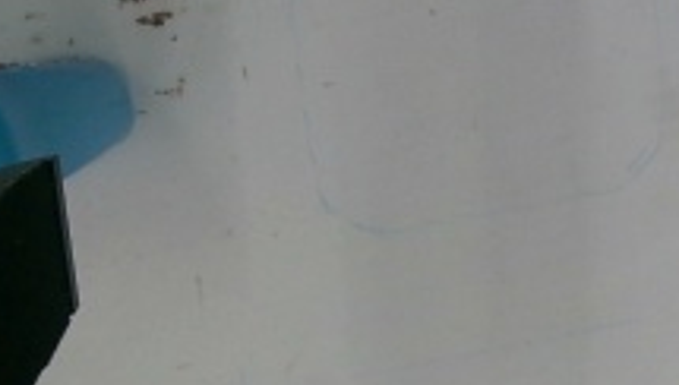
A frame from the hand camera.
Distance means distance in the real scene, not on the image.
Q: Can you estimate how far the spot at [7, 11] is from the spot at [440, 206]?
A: ~22.3cm.
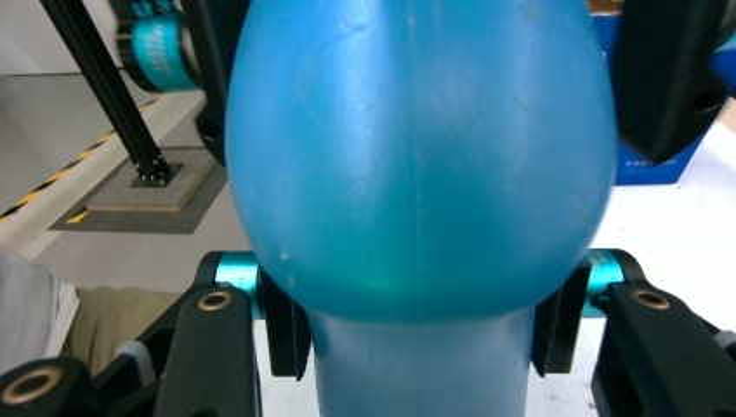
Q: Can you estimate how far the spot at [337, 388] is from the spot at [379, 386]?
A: ~1.2cm.
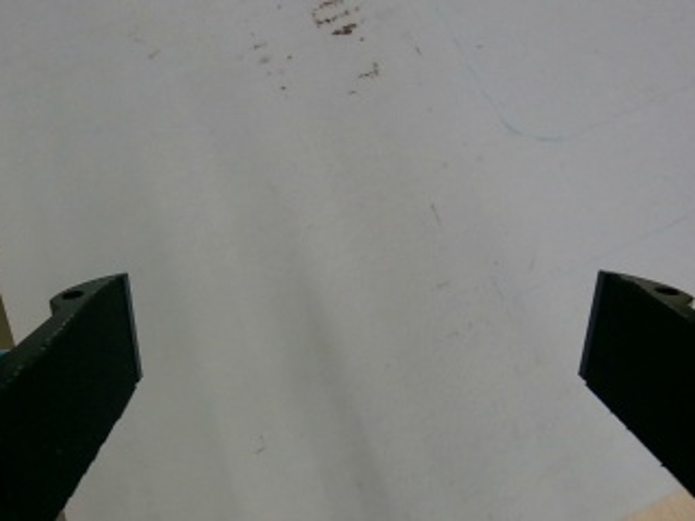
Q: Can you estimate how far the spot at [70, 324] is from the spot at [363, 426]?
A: ~19.6cm.
